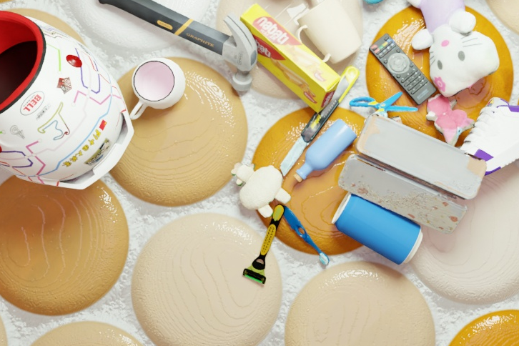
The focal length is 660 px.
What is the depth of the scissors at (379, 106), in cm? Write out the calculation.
Opposite edges: (349, 101), (418, 109)
Real size across the line of sight ≈ 12.1 cm
Size in the image = sqrt((418 - 349)^2 + (109 - 101)^2) = 69 px
Distance from the camera = focal length * real size / size in the image = 660 * 12.1 / 69 = 115.7 cm
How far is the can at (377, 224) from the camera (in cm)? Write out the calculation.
Opposite edges: (339, 205), (417, 250)
Real size across the line of sight ≈ 15.6 cm
Size in the image = sqrt((417 - 339)^2 + (250 - 205)^2) = 90 px
Distance from the camera = focal length * real size / size in the image = 660 * 15.6 / 90 = 114.4 cm
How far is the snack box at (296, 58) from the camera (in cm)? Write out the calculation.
Opposite edges: (240, 17), (331, 96)
Real size across the line of sight ≈ 20.9 cm
Size in the image = sqrt((331 - 240)^2 + (96 - 17)^2) = 121 px
Distance from the camera = focal length * real size / size in the image = 660 * 20.9 / 121 = 114.0 cm
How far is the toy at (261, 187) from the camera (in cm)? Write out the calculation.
Opposite edges: (238, 195), (290, 195)
Real size across the line of sight ≈ 9.2 cm
Size in the image = 290 - 238 = 52 px
Distance from the camera = focal length * real size / size in the image = 660 * 9.2 / 52 = 116.8 cm
